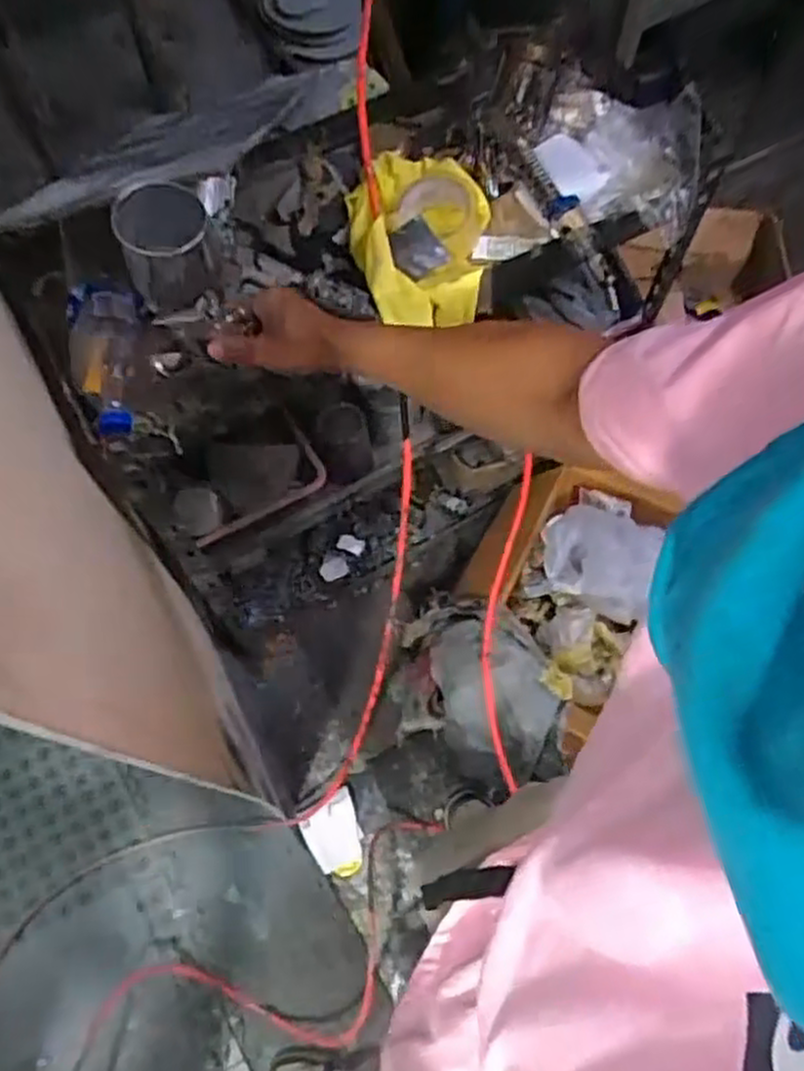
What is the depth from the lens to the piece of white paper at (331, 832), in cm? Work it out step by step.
Edges: (323, 806), (348, 877)
Physical span across the line of sight ≈ 12.7 cm
Span in pixels = √((348 − 323)² + (877 − 806)²) = 75 px
Focal length ≈ 780 px
Distance from the camera = focal length × physical span / span in pixels = 780 × 12.7 / 75 = 132.1 cm
